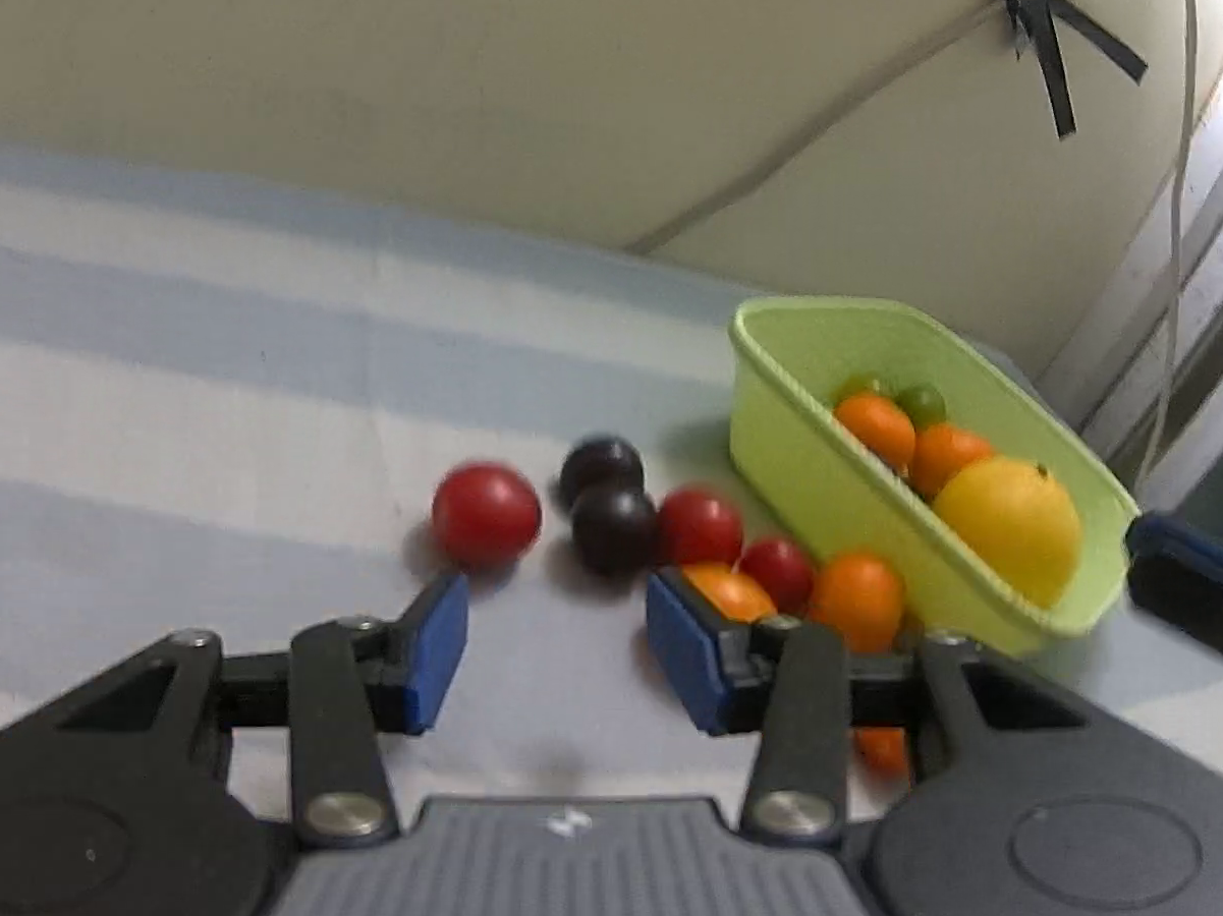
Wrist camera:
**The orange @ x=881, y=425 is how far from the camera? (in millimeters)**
Somewhere near 298 mm.

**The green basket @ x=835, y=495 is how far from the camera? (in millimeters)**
Somewhere near 242 mm.

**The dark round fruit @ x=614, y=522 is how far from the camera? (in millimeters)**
Somewhere near 216 mm.

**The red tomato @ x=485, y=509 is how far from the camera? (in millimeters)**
Somewhere near 200 mm.

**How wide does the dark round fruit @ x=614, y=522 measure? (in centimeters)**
2.5 cm wide.

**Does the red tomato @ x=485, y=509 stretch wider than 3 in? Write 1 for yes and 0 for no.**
0

